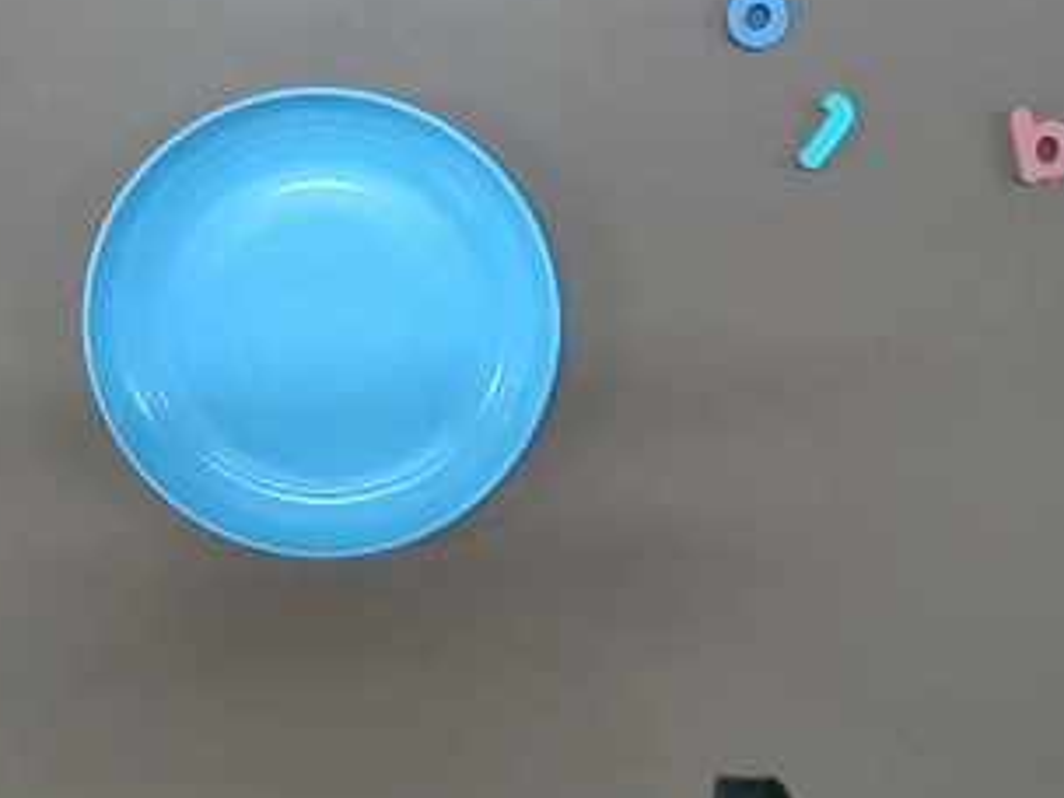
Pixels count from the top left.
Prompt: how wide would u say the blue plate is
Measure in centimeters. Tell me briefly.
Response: Somewhere near 19.7 cm.

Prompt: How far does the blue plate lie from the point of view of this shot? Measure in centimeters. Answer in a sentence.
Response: Its depth is about 58.2 cm.

